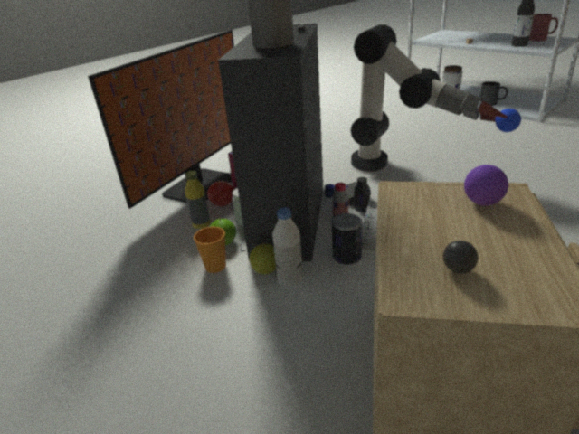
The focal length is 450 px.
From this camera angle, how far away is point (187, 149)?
1425mm

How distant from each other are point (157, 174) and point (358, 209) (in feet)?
1.99

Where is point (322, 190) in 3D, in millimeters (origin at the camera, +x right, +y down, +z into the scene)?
(104, -84, 1409)

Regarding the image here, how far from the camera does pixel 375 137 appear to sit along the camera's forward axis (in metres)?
1.46

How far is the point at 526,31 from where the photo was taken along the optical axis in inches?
68.77

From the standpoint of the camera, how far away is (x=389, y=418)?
2.038 feet

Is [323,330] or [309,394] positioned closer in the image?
[309,394]

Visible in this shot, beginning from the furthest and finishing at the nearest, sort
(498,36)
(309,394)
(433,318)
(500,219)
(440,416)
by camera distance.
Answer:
(498,36) > (309,394) > (500,219) > (440,416) > (433,318)

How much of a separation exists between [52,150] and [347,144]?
49.81 inches

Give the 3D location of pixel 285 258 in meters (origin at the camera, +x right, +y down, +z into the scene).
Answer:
(-0.009, 0.093, 1.004)

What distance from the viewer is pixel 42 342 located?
953 millimetres

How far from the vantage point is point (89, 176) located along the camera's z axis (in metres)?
1.66

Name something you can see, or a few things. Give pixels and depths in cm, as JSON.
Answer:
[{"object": "box", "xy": [370, 227], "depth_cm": 116.7}, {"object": "monitor", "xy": [166, 117], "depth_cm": 131.4}, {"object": "cup", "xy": [213, 250], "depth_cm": 106.5}, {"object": "bottle", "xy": [361, 194], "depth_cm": 127.7}]

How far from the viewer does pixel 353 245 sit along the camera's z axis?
42.00 inches

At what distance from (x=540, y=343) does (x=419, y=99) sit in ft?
3.20

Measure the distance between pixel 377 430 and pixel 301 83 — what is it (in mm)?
635

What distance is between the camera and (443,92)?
130.8cm

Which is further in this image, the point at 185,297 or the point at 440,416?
the point at 185,297
